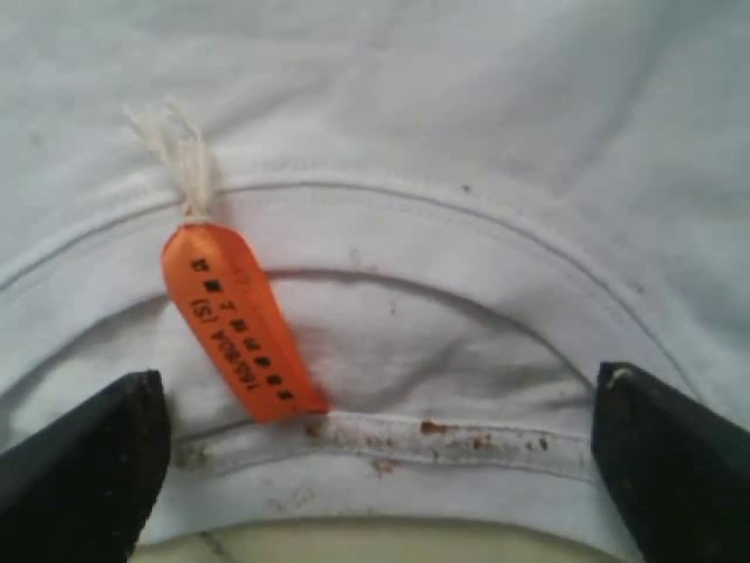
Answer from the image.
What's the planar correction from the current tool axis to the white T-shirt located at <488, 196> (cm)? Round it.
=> 2 centimeters right, 4 centimeters up
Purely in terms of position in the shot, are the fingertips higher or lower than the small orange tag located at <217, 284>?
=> lower
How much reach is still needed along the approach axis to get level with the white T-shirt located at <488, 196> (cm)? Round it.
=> 2 centimeters
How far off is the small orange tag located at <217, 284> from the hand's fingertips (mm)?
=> 42 millimeters
